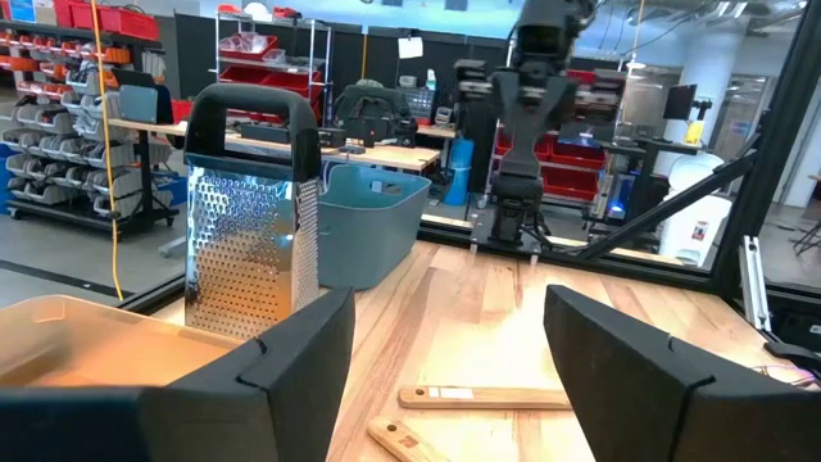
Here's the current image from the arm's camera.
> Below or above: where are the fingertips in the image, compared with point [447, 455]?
above
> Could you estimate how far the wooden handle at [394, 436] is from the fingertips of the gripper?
24.6 centimeters
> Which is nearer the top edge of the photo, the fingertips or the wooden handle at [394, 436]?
the fingertips
